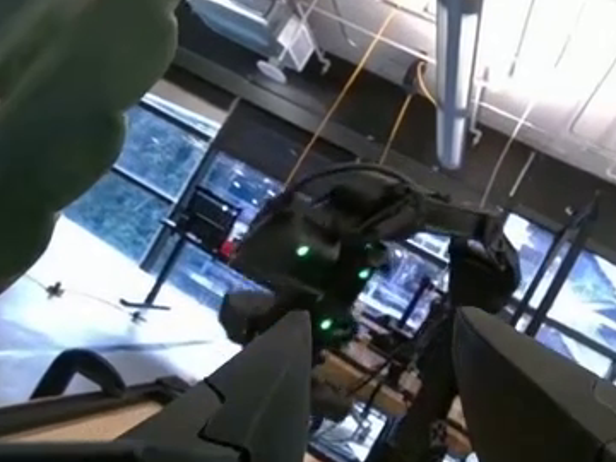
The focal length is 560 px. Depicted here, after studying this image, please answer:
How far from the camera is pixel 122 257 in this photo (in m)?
4.940

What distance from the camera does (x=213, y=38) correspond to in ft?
17.207

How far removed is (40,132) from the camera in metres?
0.137

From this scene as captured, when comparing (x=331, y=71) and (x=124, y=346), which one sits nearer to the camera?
(x=124, y=346)

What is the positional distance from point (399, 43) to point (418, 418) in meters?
4.146

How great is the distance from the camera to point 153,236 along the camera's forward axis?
491.7 cm

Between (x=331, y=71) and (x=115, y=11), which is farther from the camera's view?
(x=331, y=71)

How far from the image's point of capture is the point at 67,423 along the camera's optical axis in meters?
0.617

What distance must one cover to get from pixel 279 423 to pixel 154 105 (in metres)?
5.466

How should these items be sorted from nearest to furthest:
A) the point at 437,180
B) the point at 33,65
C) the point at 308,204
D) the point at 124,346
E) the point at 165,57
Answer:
1. the point at 33,65
2. the point at 165,57
3. the point at 308,204
4. the point at 124,346
5. the point at 437,180

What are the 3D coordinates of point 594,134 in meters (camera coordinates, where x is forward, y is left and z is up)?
(3.974, -2.101, 0.709)

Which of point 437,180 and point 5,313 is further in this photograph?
point 437,180

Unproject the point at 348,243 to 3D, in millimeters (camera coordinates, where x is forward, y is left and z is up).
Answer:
(489, -36, -11)

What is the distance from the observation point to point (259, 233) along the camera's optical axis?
47.6cm

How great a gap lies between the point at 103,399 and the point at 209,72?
4845 millimetres

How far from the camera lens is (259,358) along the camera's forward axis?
8.2cm

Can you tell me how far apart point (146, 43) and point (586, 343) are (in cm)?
478.3

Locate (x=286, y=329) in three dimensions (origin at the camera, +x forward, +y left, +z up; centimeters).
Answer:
(9.5, 0.4, -1.7)

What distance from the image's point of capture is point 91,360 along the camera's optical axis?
0.713 metres

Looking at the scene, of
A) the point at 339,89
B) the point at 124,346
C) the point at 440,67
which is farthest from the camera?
the point at 339,89

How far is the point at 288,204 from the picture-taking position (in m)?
0.481

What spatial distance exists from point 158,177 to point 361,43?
2138 millimetres

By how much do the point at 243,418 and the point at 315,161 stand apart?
4.775 m
